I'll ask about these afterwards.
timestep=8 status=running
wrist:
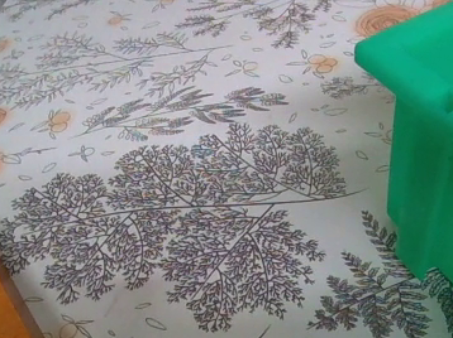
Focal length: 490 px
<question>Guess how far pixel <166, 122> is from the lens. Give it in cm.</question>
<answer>about 26 cm</answer>
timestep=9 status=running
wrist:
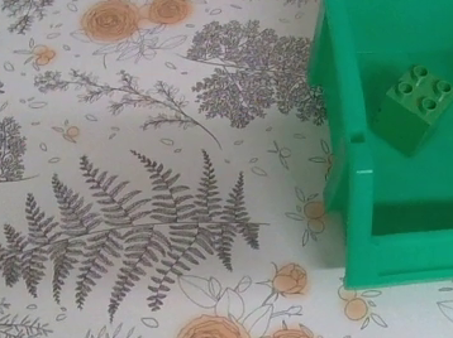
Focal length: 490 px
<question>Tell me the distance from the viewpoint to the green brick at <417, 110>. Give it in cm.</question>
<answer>about 27 cm</answer>
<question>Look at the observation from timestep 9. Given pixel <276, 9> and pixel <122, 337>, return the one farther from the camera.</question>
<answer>pixel <276, 9></answer>
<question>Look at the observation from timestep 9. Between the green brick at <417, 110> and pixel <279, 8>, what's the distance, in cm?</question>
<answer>about 14 cm</answer>
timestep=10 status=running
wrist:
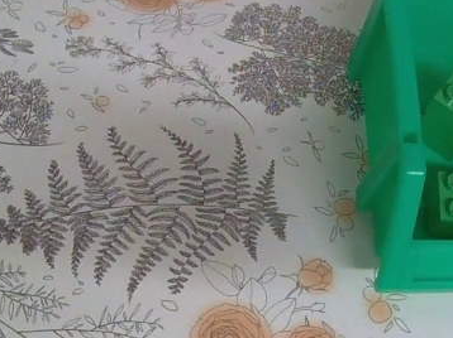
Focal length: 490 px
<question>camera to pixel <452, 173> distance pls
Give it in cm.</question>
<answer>about 27 cm</answer>
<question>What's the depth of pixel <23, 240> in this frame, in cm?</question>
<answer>about 26 cm</answer>
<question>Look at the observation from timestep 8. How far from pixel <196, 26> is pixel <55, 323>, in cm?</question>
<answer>about 20 cm</answer>
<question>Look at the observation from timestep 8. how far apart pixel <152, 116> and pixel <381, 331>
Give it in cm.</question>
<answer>about 16 cm</answer>
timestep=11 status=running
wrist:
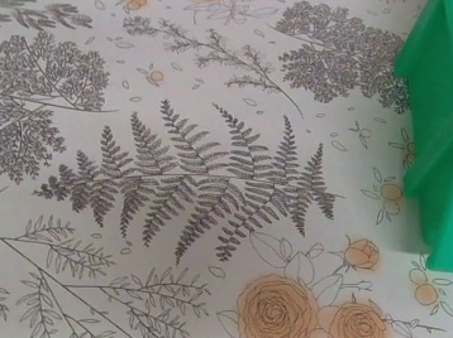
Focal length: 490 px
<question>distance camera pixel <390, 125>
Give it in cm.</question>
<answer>about 30 cm</answer>
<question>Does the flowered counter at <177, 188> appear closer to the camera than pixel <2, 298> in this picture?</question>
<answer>no</answer>
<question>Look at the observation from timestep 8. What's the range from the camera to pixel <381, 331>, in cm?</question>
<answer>about 16 cm</answer>
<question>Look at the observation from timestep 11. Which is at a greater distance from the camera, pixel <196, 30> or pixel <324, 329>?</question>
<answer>pixel <196, 30></answer>
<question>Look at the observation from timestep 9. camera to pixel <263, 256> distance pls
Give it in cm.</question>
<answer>about 27 cm</answer>
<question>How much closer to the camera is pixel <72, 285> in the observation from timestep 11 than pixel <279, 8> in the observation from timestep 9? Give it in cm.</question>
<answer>12 cm</answer>
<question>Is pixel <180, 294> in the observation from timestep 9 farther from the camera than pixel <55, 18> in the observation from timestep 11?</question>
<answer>no</answer>
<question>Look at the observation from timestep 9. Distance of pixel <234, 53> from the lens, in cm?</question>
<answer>about 34 cm</answer>
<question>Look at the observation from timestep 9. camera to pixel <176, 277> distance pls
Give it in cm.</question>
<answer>about 27 cm</answer>
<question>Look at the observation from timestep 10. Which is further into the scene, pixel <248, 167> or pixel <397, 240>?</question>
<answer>pixel <248, 167></answer>
